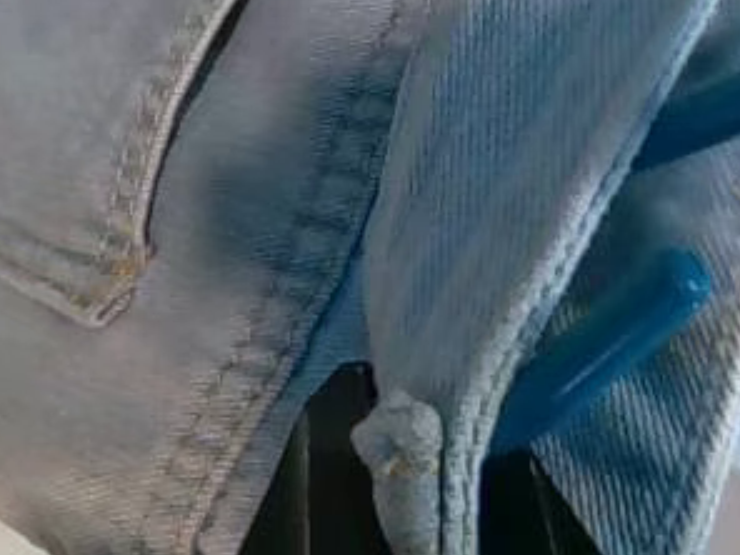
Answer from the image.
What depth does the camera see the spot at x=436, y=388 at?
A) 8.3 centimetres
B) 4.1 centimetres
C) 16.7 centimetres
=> A) 8.3 centimetres
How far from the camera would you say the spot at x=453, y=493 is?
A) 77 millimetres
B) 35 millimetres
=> A) 77 millimetres
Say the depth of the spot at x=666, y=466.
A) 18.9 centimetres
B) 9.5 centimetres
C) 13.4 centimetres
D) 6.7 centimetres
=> B) 9.5 centimetres
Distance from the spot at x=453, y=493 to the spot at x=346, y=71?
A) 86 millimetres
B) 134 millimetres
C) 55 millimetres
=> A) 86 millimetres
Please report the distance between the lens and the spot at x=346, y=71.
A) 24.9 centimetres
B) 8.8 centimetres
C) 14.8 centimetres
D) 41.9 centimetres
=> C) 14.8 centimetres
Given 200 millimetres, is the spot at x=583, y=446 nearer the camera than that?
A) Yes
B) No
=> A) Yes
